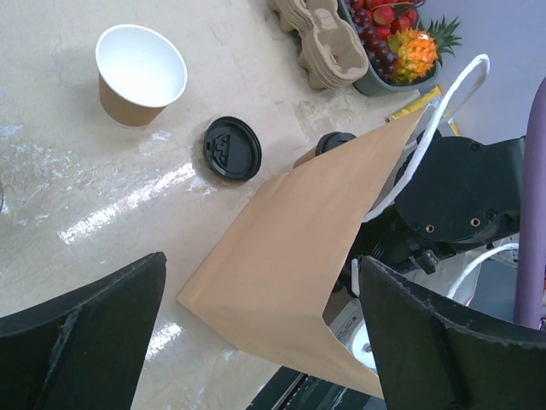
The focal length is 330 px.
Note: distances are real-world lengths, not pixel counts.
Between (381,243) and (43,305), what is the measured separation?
22.7 cm

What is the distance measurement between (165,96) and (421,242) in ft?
0.94

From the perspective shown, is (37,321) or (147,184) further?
(147,184)

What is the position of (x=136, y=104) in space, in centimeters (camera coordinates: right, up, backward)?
(-14.1, 10.2, -32.6)

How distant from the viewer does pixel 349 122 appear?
0.63 metres

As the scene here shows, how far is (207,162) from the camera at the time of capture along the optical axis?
0.44m

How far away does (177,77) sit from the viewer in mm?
354

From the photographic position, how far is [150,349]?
37.1 cm

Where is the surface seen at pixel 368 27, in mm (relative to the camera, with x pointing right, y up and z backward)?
(169, 340, -623)

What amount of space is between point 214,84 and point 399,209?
1.240 ft

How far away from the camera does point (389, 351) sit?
10.8 cm

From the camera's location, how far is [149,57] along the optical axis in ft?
1.13

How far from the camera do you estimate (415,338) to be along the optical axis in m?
0.09

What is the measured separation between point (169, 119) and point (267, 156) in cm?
15.2

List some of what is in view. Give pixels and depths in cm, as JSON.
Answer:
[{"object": "lidless cup", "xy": [141, 73], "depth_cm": 33.9}, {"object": "loose black lid", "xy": [232, 148], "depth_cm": 46.9}]

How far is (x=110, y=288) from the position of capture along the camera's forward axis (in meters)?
0.10

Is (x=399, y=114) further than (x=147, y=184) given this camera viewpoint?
Yes

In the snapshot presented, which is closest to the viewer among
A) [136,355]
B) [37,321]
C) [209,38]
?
[37,321]
